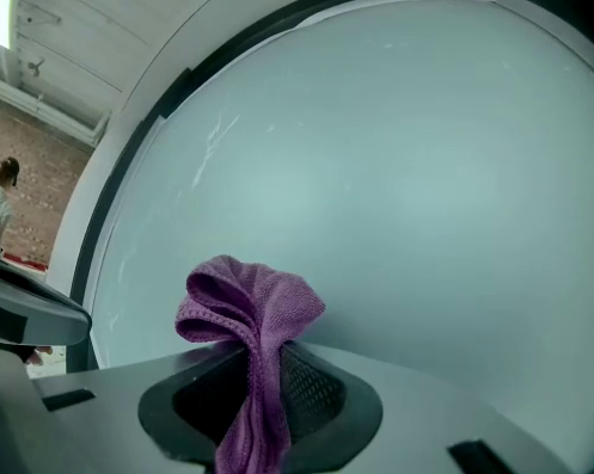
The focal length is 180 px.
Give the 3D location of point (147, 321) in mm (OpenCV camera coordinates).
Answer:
(-253, 144, 223)

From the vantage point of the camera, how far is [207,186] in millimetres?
262

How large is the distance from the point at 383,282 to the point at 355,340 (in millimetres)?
45

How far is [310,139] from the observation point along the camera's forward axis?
0.656 feet

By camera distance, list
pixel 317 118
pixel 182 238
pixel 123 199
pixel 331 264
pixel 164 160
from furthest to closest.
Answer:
pixel 123 199, pixel 164 160, pixel 182 238, pixel 317 118, pixel 331 264

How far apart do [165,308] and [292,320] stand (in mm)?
230

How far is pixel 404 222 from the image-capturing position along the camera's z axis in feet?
0.422

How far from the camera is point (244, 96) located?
34.4 centimetres

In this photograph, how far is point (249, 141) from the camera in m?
0.254

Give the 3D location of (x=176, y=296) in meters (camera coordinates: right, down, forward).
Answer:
(-0.167, 0.082, 0.207)

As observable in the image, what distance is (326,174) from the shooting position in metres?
0.172

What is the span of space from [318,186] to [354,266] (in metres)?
0.082

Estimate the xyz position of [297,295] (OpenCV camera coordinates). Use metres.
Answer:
(0.001, 0.034, 0.102)

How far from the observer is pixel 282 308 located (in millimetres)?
96

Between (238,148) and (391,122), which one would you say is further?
(238,148)

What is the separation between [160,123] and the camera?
2.699 feet

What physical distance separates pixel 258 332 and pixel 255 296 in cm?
2.1

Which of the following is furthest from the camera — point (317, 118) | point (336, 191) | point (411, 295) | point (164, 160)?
point (164, 160)

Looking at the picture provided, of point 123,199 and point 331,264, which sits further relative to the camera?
point 123,199

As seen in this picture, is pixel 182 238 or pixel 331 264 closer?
pixel 331 264

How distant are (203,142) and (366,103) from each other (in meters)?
0.325

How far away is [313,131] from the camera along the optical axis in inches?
7.97

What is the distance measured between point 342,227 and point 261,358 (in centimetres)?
11.2
